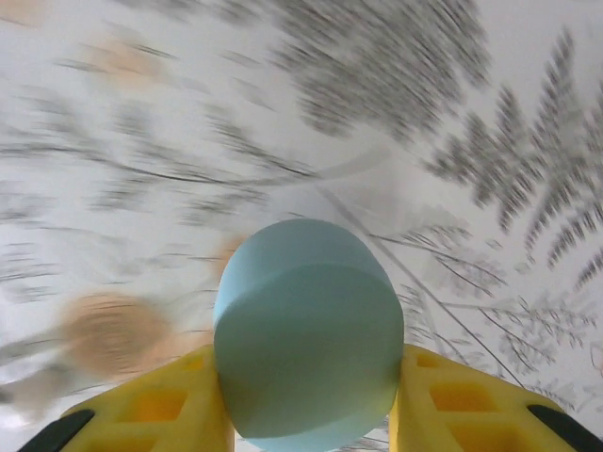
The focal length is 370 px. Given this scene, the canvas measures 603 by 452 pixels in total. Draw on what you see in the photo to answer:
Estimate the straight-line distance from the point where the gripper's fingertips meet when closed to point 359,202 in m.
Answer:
0.052

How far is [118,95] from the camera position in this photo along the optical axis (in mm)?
99

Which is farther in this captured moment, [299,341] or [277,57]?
[277,57]

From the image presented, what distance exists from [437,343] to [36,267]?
14.4 cm

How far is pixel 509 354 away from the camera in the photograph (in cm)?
14.9

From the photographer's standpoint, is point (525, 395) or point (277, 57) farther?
point (277, 57)

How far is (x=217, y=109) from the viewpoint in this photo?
10.3 cm

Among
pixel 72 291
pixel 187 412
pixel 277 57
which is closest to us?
pixel 187 412

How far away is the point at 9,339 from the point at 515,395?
0.495ft

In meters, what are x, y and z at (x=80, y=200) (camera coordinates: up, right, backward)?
(0.008, -0.067, -0.109)

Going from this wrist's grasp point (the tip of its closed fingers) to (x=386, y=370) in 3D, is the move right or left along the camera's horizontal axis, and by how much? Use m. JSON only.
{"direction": "right", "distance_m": 0.017}

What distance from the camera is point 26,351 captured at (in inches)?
5.00

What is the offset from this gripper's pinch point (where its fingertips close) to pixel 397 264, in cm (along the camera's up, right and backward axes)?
(2.2, 3.1, -3.4)

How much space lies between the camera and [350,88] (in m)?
0.104

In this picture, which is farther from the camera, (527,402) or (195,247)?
(195,247)

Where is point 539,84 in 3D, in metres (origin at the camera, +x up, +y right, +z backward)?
(0.042, 0.070, -0.109)

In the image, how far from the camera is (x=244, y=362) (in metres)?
0.077

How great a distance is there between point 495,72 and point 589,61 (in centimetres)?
2.9

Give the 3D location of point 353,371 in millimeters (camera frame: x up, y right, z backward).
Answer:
(-32, 11, -80)

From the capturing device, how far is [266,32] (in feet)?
0.318

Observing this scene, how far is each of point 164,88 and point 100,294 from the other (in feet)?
0.231

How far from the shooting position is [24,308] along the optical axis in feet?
0.396

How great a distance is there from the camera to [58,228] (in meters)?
0.112

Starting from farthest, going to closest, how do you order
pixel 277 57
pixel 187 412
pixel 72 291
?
pixel 72 291, pixel 277 57, pixel 187 412

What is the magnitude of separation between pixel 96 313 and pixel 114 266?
2.0cm

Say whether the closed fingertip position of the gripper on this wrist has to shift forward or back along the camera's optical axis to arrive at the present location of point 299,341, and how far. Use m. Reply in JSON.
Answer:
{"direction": "back", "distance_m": 0.017}

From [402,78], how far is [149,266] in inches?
3.82
